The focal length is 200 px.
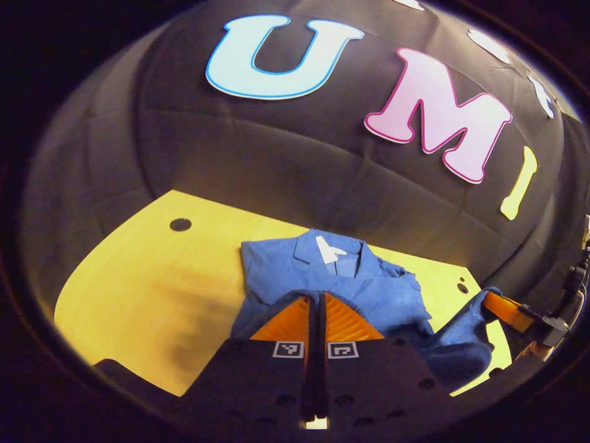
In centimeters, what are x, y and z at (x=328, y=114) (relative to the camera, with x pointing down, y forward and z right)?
(-24.2, 33.4, 6.0)

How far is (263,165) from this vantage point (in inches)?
16.91

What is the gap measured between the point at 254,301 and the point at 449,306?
1.609 ft

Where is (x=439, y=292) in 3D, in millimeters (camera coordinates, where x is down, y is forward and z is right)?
(225, 402, 396)

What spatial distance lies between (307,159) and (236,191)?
0.209 m

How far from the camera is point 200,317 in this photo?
24.0 cm

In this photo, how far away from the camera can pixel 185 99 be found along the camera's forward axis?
1.086 feet

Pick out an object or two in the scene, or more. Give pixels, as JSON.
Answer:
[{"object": "garment", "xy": [353, 283]}]

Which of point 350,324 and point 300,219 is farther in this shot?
point 300,219

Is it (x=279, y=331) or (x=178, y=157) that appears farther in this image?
(x=178, y=157)

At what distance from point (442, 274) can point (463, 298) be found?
0.413 feet

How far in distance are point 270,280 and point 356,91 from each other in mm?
439

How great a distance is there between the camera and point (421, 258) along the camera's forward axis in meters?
0.531

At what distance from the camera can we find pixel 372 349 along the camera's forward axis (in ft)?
0.231

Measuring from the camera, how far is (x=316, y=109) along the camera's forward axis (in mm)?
331

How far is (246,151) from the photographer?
41.1cm

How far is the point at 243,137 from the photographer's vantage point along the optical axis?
38.9 cm

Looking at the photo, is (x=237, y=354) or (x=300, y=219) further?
(x=300, y=219)
